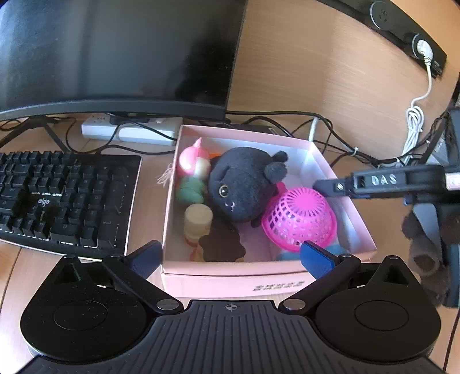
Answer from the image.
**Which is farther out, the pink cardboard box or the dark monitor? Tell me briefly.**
The dark monitor lies farther out.

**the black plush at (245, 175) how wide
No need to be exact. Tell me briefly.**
roughly 6 centimetres

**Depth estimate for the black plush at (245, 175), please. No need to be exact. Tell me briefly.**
Somewhere near 19 centimetres.

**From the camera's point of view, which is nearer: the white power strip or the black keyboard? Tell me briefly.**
The black keyboard is closest.

